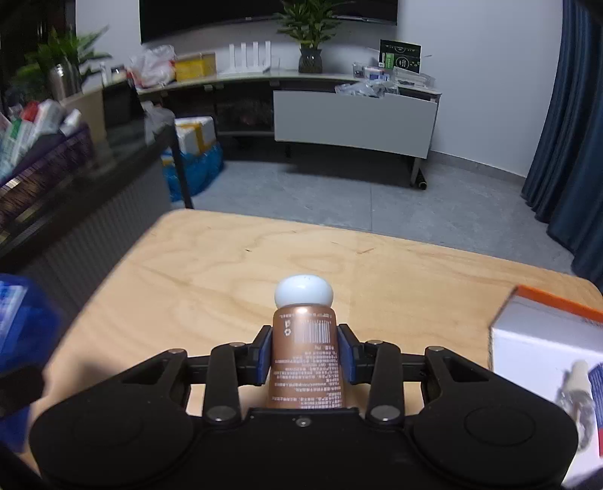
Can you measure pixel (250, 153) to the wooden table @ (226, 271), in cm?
123.4 cm
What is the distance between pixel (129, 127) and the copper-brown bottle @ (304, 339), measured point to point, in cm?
54.4 cm
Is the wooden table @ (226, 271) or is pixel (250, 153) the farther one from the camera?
pixel (250, 153)
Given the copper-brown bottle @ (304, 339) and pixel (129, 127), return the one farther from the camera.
pixel (129, 127)
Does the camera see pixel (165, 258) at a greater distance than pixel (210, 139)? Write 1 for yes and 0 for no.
0
